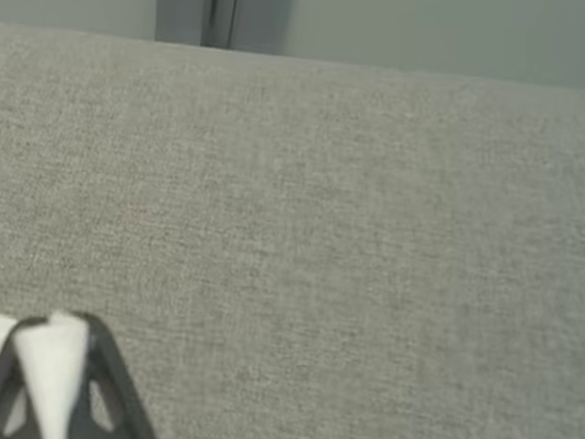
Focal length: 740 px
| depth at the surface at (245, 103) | 26.2 centimetres |
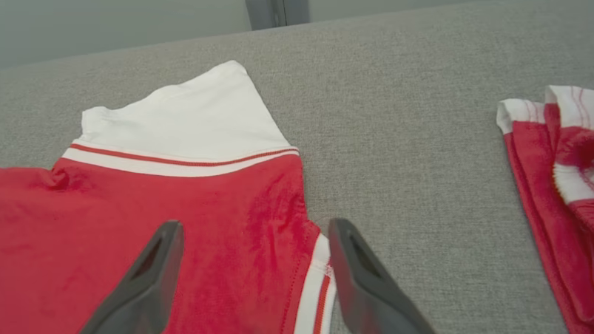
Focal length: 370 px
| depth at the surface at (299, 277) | 17.9 centimetres |
